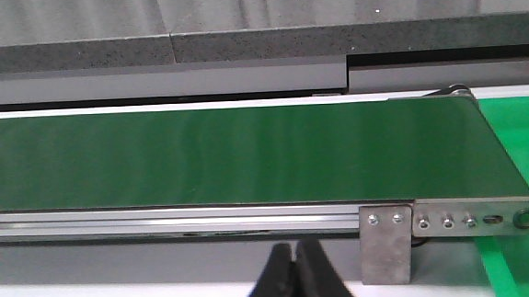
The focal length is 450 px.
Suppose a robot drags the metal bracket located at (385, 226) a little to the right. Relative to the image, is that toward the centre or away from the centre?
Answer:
away from the centre
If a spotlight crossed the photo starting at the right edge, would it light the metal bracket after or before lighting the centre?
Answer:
before
